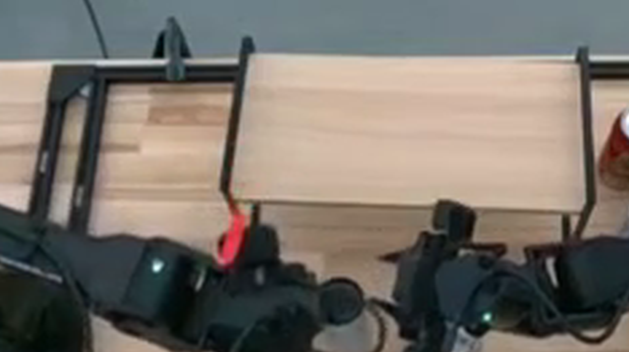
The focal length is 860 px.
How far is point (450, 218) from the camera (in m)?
0.86
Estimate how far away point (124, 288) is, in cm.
66.6
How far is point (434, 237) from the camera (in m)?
0.87
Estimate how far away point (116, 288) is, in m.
0.67
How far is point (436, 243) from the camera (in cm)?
86.4
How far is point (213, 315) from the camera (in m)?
0.70
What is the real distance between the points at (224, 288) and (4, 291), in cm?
31.3
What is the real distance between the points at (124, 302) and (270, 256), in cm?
19.3
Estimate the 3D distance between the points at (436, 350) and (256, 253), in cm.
20.3
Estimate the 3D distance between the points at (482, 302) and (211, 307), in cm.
22.6
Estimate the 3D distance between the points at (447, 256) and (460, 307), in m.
0.14
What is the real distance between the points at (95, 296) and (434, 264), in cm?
30.5
